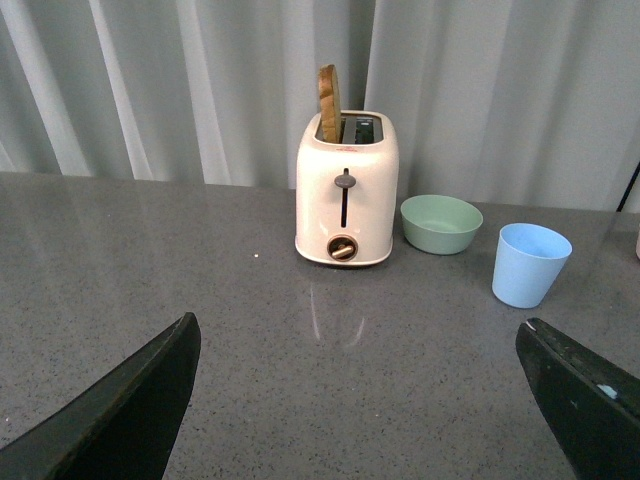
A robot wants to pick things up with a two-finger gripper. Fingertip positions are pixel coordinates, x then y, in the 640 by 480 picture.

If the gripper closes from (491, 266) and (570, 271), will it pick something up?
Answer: Yes

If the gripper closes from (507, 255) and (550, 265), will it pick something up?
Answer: No

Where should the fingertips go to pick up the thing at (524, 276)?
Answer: [[489, 250], [570, 272]]

